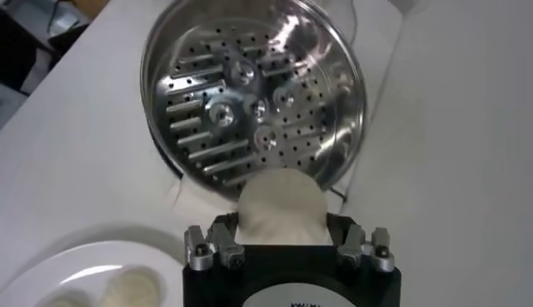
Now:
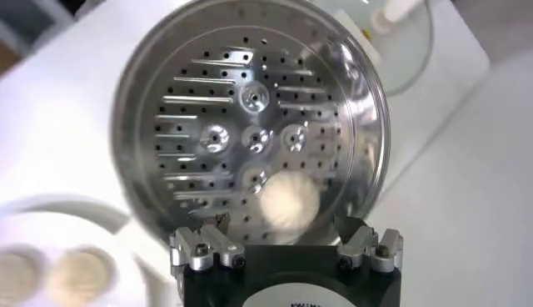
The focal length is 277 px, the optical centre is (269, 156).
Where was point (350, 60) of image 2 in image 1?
[306, 21]
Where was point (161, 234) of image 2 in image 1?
[215, 188]
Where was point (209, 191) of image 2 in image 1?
[232, 160]
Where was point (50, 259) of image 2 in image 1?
[94, 295]
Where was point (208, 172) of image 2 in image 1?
[225, 144]
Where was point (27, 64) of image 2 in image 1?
[18, 119]
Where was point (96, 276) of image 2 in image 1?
[146, 293]
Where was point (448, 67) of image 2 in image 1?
[373, 25]
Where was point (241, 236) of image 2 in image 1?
hidden
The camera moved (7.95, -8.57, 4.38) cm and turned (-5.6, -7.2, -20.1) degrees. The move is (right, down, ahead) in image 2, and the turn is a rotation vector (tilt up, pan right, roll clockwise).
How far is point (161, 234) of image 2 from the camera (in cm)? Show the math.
In image 1: (215, 188)
Lens distortion: small
Corrected for the turn = (215, 188) rotated by (5.6, 7.2, 20.1) degrees = (247, 147)
Disparity in y = 147 - 234 = -87 px
Pixels from centre = 147 - 156 = -9 px
Depth = (focal length · move down - pixels from centre · move ahead) / disparity = (277 · (-8.57) - (-9) · 4.38) / (-87) = (-2373.89 - (-39.42)) / (-87) = -2334.47 / (-87) = 26.8 cm
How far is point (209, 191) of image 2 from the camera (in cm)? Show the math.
In image 1: (232, 160)
Lens distortion: small
Corrected for the turn = (232, 160) rotated by (5.6, 7.2, 20.1) degrees = (272, 127)
Disparity in y = 127 - 191 = -64 px
Pixels from centre = 127 - 156 = -29 px
Depth = (focal length · move down - pixels from centre · move ahead) / disparity = (277 · (-8.57) - (-29) · 4.38) / (-64) = (-2373.89 - (-127.02)) / (-64) = -2246.87 / (-64) = 35.1 cm
